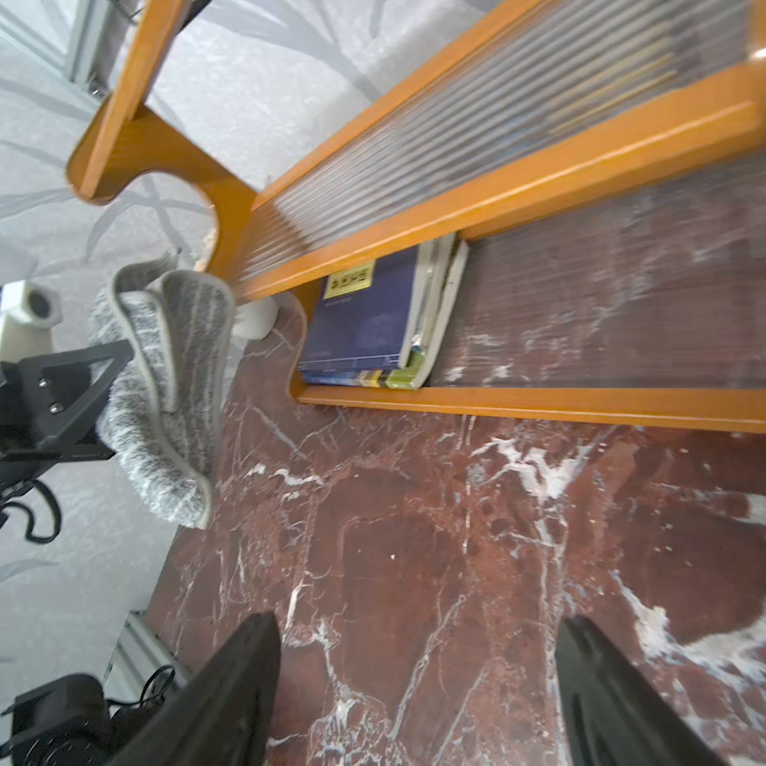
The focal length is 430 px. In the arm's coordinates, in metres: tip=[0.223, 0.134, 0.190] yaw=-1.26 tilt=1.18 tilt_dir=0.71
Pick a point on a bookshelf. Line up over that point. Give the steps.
Bookshelf: pixel (544, 404)
Spot straight below the gripper: (678, 658)
Offset right in the picture ≈ -0.035 m
Offset up in the picture ≈ 0.135 m
Picture right, in the arm's axes = (cos(yaw), sin(yaw)) = (cos(-1.26), sin(-1.26)) = (0.306, -0.952)
Picture up, in the arm's axes = (-sin(yaw), cos(yaw)) = (0.952, 0.306)
Move = offset right × picture right + offset up × picture up = -0.035 × (0.306, -0.952) + 0.135 × (0.952, 0.306) = (0.118, 0.075) m
Target = tip + move = (0.223, 0.134) + (0.118, 0.075) = (0.341, 0.209) m
Length of the move = √(0.118² + 0.075²) = 0.140 m
Lined up before moving (within 0.02 m)? 0.140 ≥ 0.02, so no
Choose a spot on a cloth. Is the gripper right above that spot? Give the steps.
Cloth: pixel (167, 373)
Spot straight below the gripper: (678, 658)
Offset right in the picture ≈ -0.247 m
Offset up in the picture ≈ 0.169 m
Picture right, in the arm's axes = (cos(yaw), sin(yaw)) = (cos(-1.26), sin(-1.26)) = (0.306, -0.952)
Picture up, in the arm's axes = (-sin(yaw), cos(yaw)) = (0.952, 0.306)
Move = offset right × picture right + offset up × picture up = -0.247 × (0.306, -0.952) + 0.169 × (0.952, 0.306) = (0.085, 0.287) m
Target = tip + move = (0.223, 0.134) + (0.085, 0.287) = (0.308, 0.421) m
Length of the move = √(0.085² + 0.287²) = 0.299 m
Lined up (within 0.02 m)? 0.299 ≥ 0.02, so no
